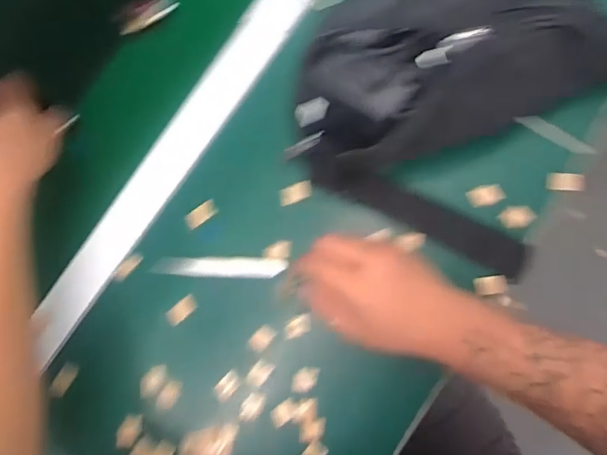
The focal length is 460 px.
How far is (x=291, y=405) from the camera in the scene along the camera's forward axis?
0.396 metres

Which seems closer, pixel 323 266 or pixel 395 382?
pixel 323 266

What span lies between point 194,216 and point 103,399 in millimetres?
185

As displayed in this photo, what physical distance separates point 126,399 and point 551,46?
472 millimetres

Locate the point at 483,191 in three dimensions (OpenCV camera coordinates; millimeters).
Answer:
(161, -33, 405)

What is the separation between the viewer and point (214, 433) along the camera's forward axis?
40.5 centimetres

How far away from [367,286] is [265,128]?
0.184 m

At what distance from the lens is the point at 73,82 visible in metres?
0.668

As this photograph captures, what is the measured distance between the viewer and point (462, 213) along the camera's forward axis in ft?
1.366

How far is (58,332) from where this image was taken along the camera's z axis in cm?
43.3

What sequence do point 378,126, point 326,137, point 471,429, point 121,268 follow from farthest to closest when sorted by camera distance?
point 471,429
point 121,268
point 326,137
point 378,126

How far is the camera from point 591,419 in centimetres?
34.0

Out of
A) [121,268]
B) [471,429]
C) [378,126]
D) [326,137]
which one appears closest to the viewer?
[378,126]

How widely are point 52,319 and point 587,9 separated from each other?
1.754 feet

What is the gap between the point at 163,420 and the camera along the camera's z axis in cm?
41.4

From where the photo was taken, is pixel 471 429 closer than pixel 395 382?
No

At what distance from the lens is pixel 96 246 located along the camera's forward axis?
0.443 m

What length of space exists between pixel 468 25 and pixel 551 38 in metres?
0.069

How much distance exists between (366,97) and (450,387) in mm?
354

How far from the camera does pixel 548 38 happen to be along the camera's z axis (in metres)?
0.358

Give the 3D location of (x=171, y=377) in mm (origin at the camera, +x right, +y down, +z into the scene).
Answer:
(-120, 137, 419)

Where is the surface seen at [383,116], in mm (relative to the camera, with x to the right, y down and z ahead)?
(61, -84, 344)

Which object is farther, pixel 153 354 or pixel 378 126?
pixel 153 354
